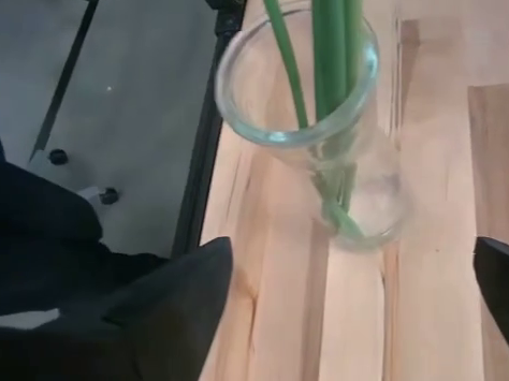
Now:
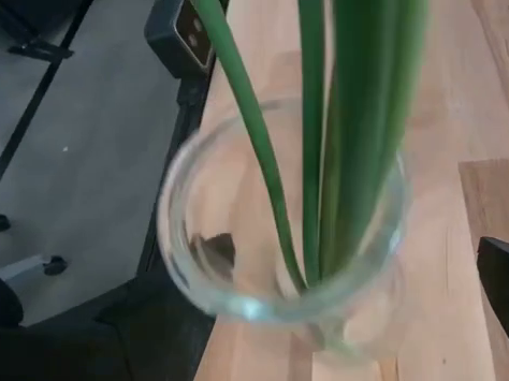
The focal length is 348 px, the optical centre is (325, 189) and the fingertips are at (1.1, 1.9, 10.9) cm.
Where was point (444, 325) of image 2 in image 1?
[440, 224]
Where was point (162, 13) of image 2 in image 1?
out of view
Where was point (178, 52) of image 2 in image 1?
out of view
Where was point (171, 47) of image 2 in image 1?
out of view
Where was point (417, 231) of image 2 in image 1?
[422, 148]
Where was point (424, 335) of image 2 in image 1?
[422, 230]
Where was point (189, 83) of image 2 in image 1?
[225, 15]
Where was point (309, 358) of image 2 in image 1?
[327, 245]
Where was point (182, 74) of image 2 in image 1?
[219, 6]
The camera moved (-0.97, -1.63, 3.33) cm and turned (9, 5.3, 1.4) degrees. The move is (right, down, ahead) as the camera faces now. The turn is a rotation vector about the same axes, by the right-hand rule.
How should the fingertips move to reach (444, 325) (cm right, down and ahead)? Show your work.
Same point in image 1: (440, 224)
Lens distortion: small
With the camera's turn undone = (440, 224) rotated by (-9, -5.3, -1.4) degrees = (409, 276)
Disparity in y = 276 − 325 = -49 px
Pixels from centre = 276 − 189 = 87 px
Depth = (focal length × move down − pixels from centre × move ahead) / disparity = (348 × (-1.63) − 87 × 3.33) / (-49) = (-567.24 − 289.71) / (-49) = -856.95 / (-49) = 17.5 cm
Right of the camera = (x − centre x) × depth / focal length = (444 − 325) × 17.5 / 348 = 6.0 cm
Down from the camera = (y − centre y) × depth / focal length = (325 − 189) × 17.5 / 348 = 6.8 cm
Offset = (right, down, depth) − fingertips = (6.0, 6.8, 17.5) − (1.1, 1.9, 10.9) = (4.9, 4.9, 6.6) cm
Is that point where the fingertips would close? no
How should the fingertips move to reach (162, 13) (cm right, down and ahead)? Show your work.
Same point in image 1: out of view, so can't triangulate
Depth by eye ≈ 25.3 cm
Right of the camera ≈ -12.0 cm
Down from the camera ≈ -13.0 cm
Offset = (right, down, depth) − fingertips = (-12.0, -13.0, 25.3) − (1.1, 1.9, 10.9) = (-13.1, -14.9, 14.4) cm
Is that point where the fingertips would close? no
